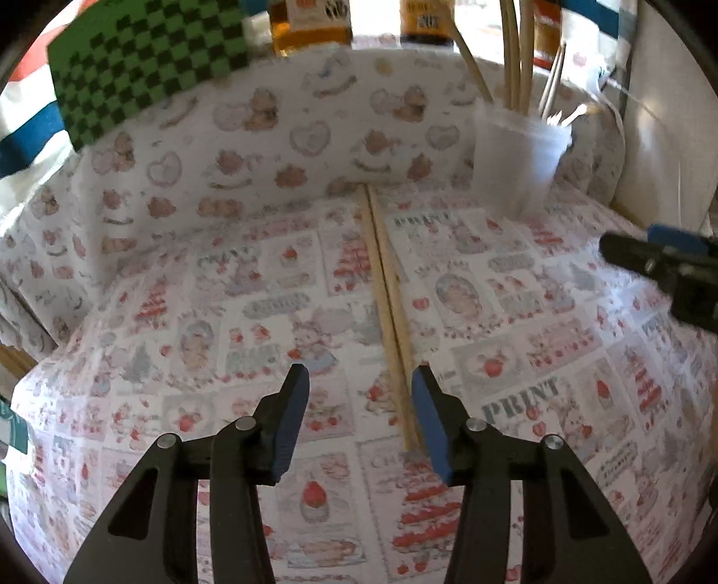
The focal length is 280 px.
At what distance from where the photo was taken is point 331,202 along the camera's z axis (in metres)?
0.252

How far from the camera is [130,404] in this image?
12.9 centimetres

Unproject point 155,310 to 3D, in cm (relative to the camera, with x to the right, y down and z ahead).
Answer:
(-16.4, 0.8, 18.1)

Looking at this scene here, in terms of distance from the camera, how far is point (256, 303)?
0.178 metres

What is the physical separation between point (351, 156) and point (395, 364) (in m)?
0.190

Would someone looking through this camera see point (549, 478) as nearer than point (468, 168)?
Yes

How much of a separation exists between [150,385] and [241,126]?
206mm

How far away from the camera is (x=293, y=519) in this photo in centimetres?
9.4

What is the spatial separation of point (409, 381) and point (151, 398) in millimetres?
161

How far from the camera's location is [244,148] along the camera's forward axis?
193 mm

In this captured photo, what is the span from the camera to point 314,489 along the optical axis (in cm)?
10.4

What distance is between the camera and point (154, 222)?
0.699 feet

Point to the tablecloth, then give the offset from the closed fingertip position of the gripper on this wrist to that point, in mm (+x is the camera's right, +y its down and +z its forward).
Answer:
[189,315], offset (-123, -24, 45)

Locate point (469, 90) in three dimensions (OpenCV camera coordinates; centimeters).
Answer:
(11.0, -20.6, 19.5)

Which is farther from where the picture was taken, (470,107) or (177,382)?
(470,107)

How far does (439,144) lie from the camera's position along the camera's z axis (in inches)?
9.48

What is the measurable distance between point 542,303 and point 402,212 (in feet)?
0.462

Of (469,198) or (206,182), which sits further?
(469,198)
